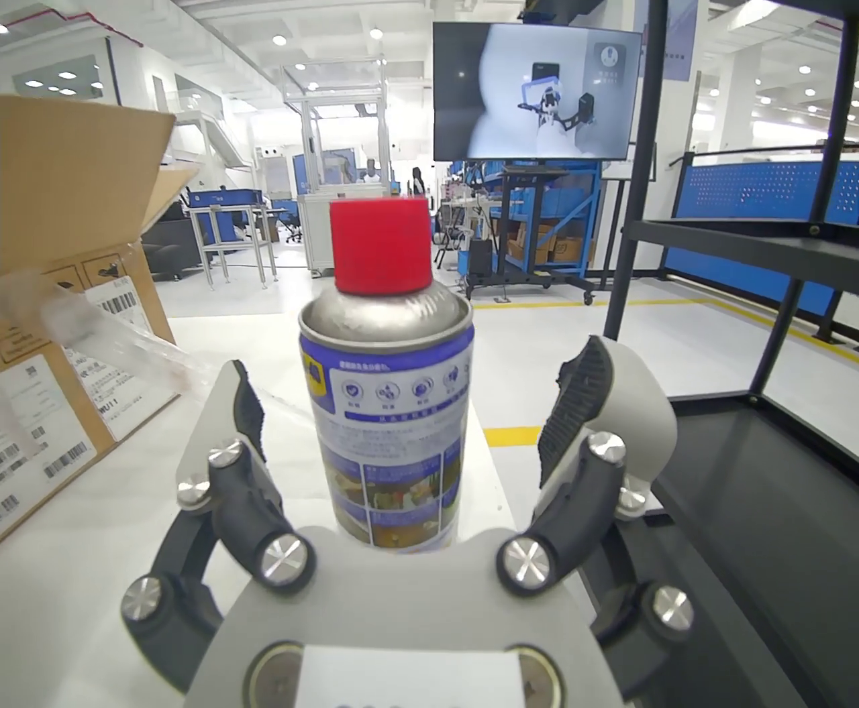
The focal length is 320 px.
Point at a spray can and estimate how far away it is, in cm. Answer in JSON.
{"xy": [390, 375], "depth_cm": 10.0}
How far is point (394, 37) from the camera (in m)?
4.236
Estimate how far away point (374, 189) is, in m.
3.566
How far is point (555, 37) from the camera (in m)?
2.112
